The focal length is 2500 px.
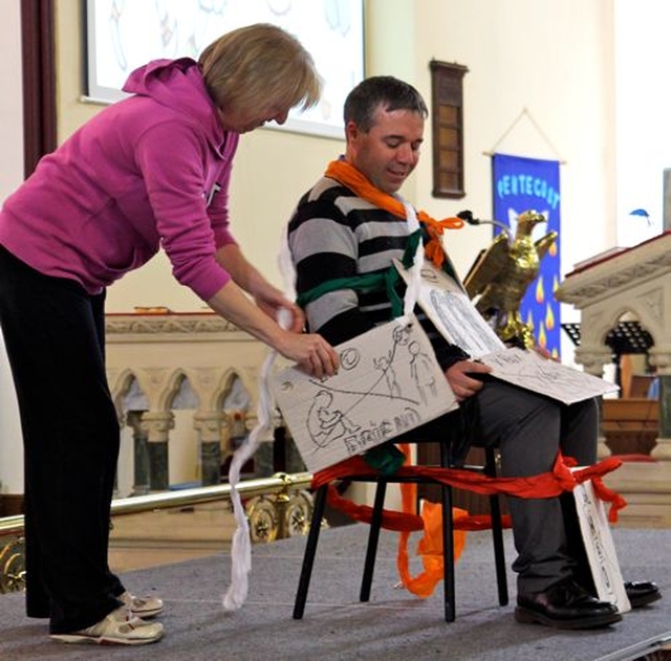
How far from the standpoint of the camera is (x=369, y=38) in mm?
16237

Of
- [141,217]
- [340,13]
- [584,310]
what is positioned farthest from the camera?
[340,13]

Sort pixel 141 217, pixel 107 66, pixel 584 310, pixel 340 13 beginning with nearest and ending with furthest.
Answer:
pixel 141 217 → pixel 584 310 → pixel 107 66 → pixel 340 13

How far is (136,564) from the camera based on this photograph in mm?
9574

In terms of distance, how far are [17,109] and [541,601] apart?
630 centimetres

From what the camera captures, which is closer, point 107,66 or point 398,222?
point 398,222

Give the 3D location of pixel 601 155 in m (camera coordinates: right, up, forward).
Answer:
(2.13, 1.40, 20.07)

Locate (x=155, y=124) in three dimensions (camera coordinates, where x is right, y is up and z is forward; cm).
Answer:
(-32, 37, 449)

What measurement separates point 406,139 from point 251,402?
5236 mm

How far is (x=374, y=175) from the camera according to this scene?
5177mm

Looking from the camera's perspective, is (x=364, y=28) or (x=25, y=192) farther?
(x=364, y=28)

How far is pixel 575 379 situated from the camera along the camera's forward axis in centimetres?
507

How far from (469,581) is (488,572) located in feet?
0.88

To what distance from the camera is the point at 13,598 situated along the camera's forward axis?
19.2 feet

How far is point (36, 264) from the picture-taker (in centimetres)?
458

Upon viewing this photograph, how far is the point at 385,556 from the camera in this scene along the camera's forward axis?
6.94m

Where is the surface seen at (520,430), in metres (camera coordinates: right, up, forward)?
(0.36, -0.19, 4.88)

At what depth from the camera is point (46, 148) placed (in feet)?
36.0

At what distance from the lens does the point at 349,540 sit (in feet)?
24.9

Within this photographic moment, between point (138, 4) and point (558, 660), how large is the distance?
9153 millimetres

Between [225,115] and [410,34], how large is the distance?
38.4 feet

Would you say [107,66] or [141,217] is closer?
[141,217]

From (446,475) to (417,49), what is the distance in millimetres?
11495
